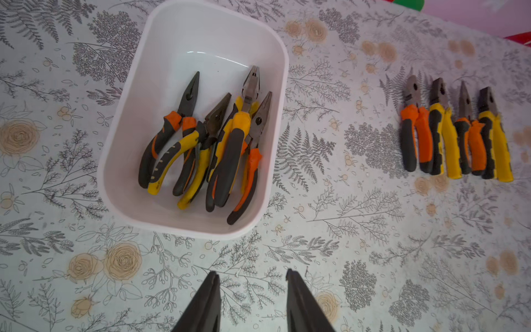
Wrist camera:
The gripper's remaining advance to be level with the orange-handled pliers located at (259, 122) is 17.6 cm.
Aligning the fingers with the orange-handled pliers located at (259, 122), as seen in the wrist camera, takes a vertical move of 3.3 cm up.
